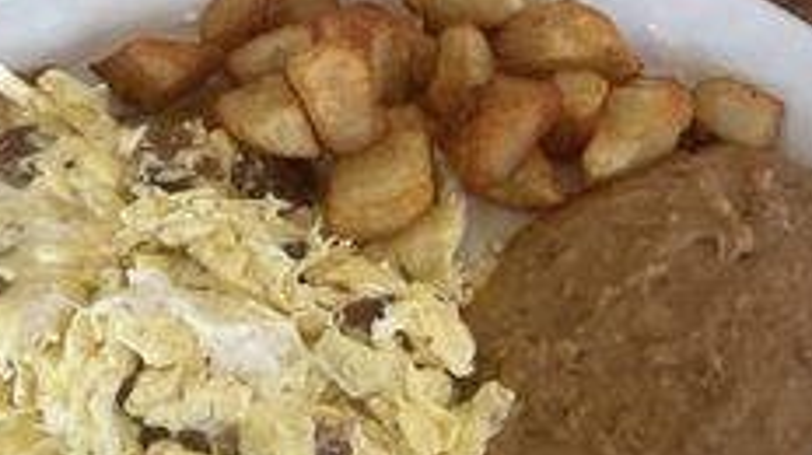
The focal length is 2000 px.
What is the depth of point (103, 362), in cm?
47.0
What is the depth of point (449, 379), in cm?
49.4
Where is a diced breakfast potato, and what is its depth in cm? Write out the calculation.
Location: (565, 40)
Endpoints: (498, 33), (631, 50)
Size in the image = sqrt((631 - 498)^2 + (50 - 33)^2) = 134 px
Actual size ≈ 3.7 cm
Depth = focal length * actual size / size in the image = 2000 * 3.7 / 134 = 55.2 cm
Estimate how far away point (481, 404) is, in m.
0.48
